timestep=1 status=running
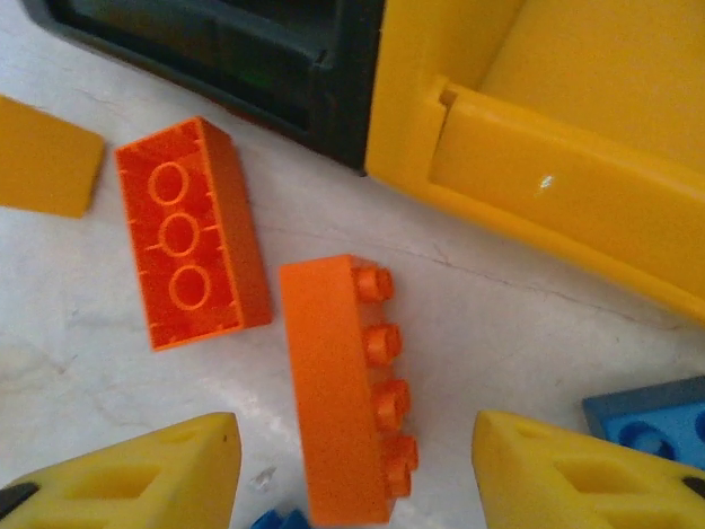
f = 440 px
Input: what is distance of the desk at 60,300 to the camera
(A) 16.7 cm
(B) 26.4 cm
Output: A
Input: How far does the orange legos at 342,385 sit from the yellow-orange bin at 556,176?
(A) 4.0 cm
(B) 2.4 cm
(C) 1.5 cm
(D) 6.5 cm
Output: D
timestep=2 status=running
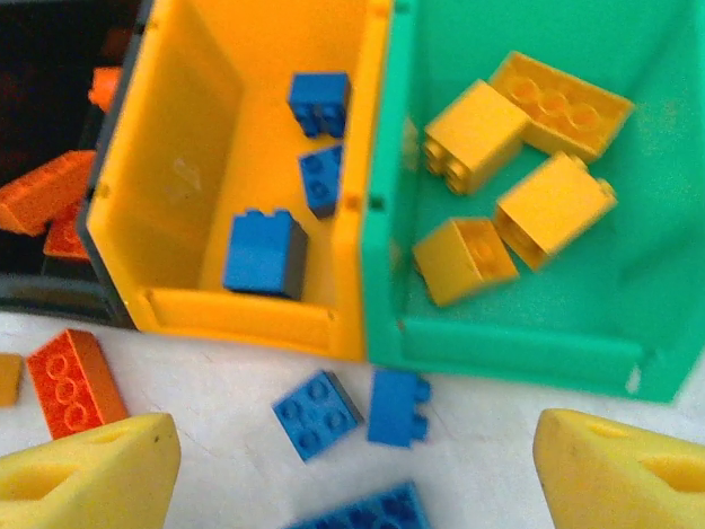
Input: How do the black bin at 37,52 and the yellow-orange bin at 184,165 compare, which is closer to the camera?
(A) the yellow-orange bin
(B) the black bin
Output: A
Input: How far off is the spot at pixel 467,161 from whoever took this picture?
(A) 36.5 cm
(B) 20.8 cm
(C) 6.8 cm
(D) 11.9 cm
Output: B
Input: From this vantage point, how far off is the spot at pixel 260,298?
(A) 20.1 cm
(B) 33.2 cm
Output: A
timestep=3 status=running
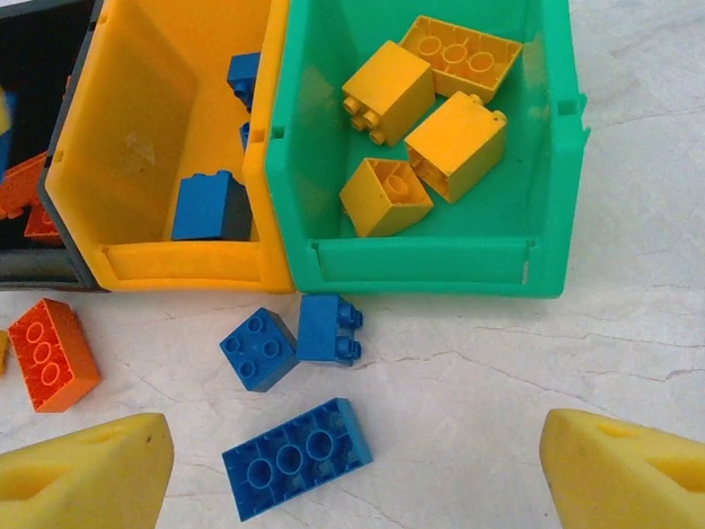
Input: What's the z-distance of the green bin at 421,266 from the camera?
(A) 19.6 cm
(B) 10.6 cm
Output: A
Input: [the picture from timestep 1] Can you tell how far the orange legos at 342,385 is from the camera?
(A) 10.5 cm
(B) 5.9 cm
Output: A
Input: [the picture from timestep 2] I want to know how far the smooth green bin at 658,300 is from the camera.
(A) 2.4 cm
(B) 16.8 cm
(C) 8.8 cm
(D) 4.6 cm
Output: B
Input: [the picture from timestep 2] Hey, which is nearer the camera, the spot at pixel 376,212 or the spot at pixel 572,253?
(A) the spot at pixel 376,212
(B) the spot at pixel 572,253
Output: A
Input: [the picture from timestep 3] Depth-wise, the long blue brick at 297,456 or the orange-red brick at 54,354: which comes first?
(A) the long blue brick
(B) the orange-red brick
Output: A
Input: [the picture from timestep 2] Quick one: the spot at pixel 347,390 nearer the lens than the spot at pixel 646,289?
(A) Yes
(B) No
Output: B
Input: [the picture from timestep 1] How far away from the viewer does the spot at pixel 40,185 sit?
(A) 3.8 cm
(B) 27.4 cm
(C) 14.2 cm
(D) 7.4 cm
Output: C
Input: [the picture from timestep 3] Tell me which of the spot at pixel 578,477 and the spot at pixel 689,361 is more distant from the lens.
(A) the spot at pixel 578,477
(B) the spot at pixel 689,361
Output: B
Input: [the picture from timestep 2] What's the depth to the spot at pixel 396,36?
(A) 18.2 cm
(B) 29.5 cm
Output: A
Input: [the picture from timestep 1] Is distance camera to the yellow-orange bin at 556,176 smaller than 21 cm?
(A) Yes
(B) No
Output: A
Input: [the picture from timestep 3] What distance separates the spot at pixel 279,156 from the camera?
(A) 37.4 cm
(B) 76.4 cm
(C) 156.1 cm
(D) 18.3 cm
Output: D
